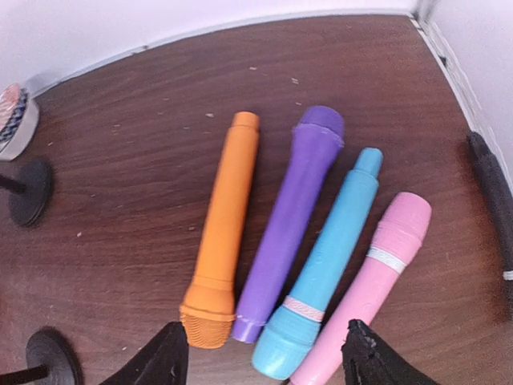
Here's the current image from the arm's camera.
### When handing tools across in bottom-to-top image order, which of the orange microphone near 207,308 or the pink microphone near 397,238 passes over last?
The pink microphone

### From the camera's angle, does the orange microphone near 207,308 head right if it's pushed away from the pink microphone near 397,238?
No

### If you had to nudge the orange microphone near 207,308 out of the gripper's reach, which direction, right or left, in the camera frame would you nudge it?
Left

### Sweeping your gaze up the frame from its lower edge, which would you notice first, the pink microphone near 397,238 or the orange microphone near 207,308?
The orange microphone

